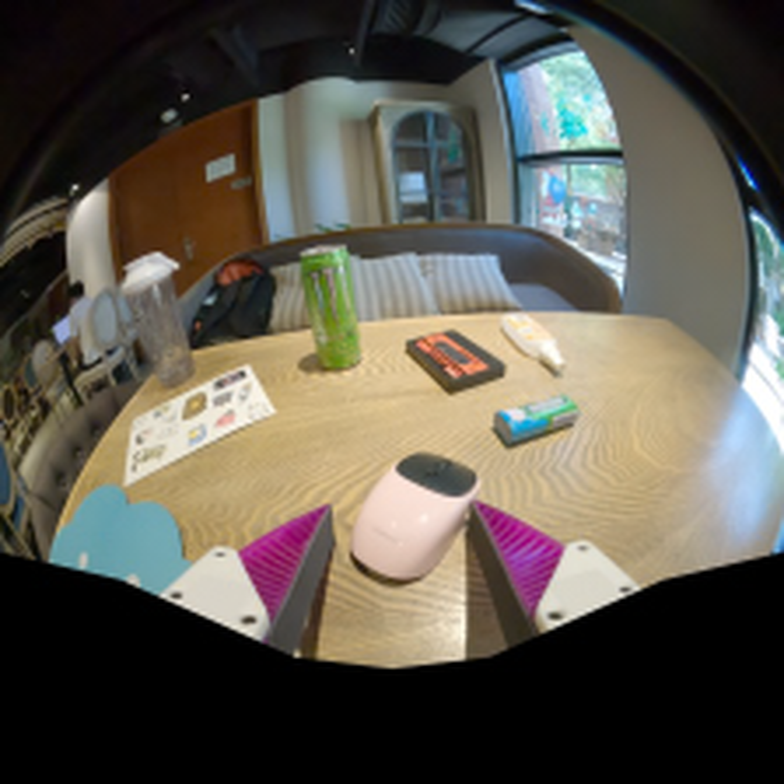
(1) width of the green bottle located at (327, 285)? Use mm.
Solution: My estimate is 51mm.
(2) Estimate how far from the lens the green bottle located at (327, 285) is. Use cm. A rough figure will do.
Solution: It's roughly 33cm from the lens.
